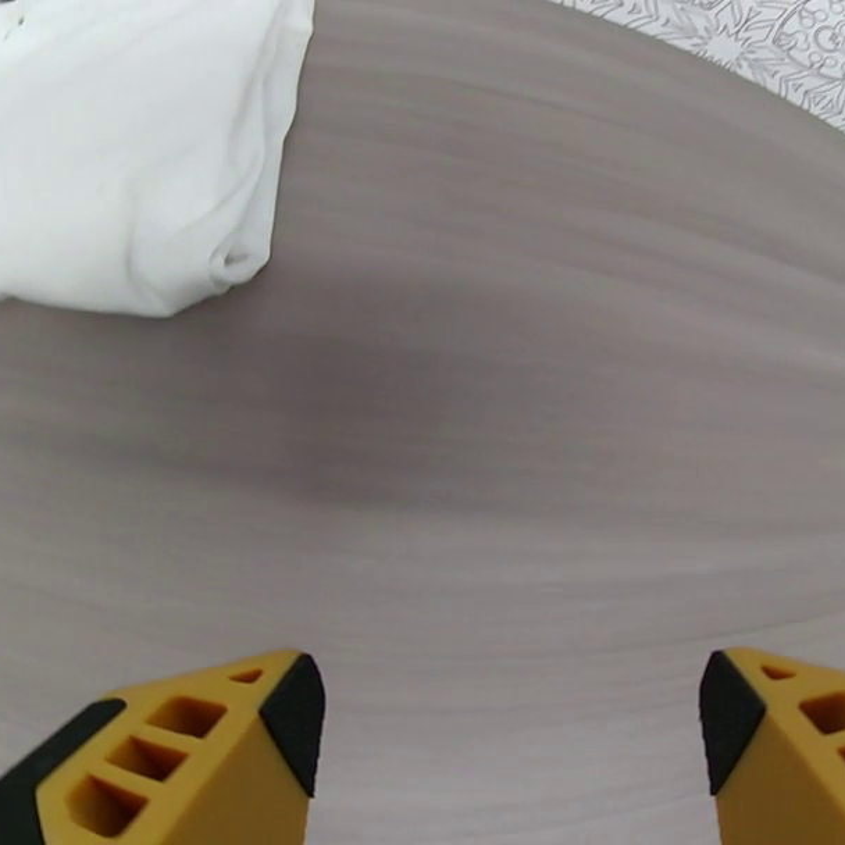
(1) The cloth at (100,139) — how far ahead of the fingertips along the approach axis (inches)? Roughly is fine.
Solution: Around 6 in.
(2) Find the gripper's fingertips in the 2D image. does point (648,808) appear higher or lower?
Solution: Lower.
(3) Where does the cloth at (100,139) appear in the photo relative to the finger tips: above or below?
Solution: Above.
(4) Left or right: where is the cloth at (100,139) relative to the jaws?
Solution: Left.
